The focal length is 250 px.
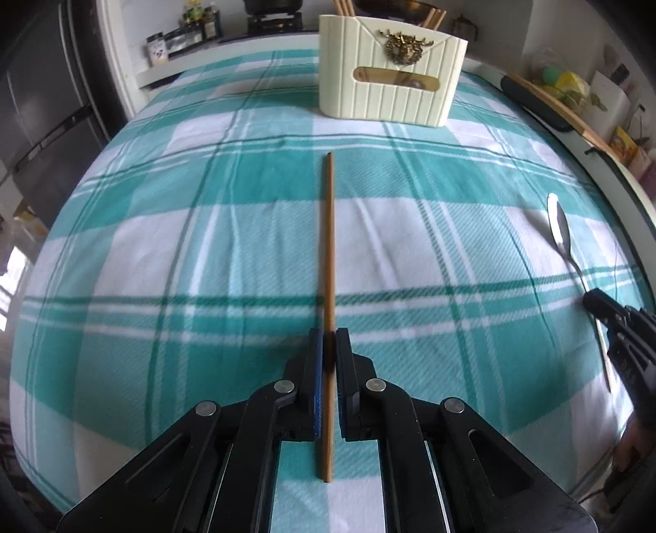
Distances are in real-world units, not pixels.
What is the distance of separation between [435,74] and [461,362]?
277 millimetres

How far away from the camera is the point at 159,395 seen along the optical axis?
10.7 centimetres

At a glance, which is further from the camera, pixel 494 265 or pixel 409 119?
pixel 409 119

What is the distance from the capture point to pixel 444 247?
0.16m

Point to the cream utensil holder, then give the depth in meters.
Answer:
(389, 78), 0.205 meters

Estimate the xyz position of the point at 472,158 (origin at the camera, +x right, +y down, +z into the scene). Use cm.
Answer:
(16.2, -12.6, 22.6)

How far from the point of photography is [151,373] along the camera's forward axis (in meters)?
0.11

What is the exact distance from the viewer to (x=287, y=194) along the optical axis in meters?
0.18

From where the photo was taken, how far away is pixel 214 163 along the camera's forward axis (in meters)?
0.21

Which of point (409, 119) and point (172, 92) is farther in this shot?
point (172, 92)

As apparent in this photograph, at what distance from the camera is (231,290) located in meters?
0.14

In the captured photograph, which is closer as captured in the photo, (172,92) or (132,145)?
(132,145)

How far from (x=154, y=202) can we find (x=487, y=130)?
429mm

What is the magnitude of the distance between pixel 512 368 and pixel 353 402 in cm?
11.8

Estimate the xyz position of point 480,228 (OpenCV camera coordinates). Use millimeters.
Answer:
(122, -34, 172)

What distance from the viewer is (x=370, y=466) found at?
9.3 centimetres

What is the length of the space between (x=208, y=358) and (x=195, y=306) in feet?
0.11

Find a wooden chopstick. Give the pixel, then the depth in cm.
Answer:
[329, 246], 15.8 cm

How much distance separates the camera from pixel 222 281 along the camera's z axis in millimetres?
145
